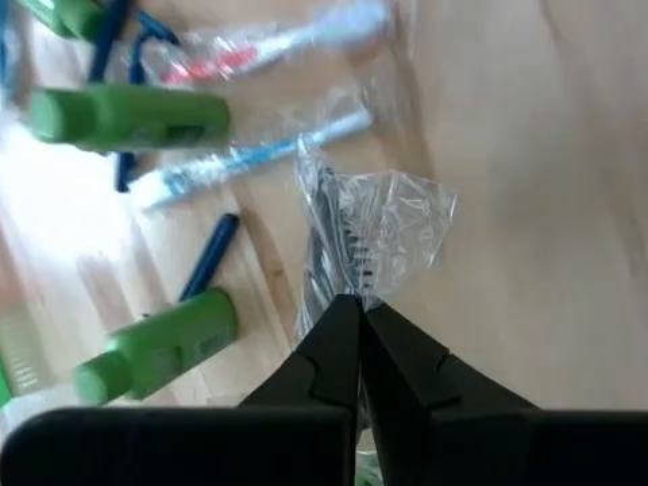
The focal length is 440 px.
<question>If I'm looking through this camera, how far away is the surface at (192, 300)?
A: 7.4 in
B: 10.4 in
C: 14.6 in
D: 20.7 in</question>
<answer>B</answer>
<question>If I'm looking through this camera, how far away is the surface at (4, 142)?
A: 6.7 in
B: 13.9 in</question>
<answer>B</answer>
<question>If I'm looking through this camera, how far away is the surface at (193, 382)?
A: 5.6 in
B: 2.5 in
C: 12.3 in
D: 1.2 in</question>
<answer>C</answer>
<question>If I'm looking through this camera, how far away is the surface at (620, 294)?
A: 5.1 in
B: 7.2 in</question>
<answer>B</answer>
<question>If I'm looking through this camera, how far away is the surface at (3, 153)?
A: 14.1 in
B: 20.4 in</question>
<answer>A</answer>
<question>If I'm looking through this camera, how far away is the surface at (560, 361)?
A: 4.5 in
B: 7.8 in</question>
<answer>B</answer>
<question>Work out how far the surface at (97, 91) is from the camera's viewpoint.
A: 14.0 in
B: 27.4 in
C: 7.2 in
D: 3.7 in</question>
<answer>C</answer>
